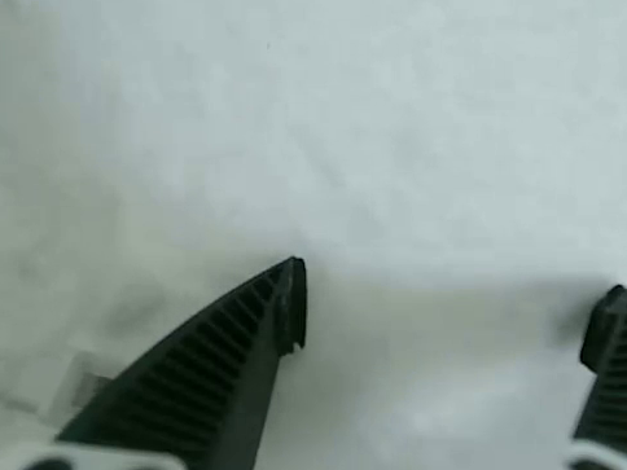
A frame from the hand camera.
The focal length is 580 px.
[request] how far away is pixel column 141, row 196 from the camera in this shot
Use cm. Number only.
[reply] 12.6
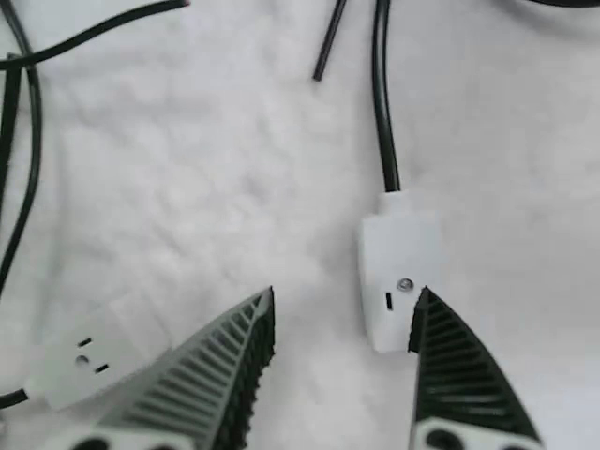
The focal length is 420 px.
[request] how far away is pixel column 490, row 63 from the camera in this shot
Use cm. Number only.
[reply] 16.2
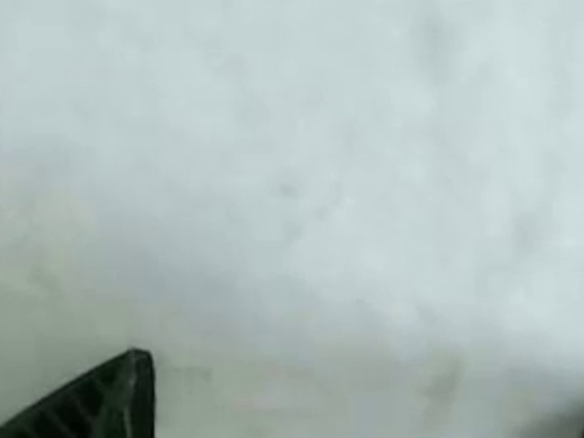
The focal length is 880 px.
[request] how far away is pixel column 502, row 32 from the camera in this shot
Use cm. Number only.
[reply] 11.4
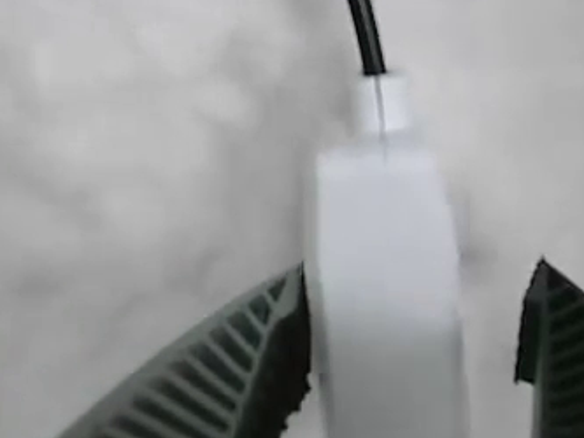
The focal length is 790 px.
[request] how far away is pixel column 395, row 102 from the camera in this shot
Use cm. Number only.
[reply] 12.4
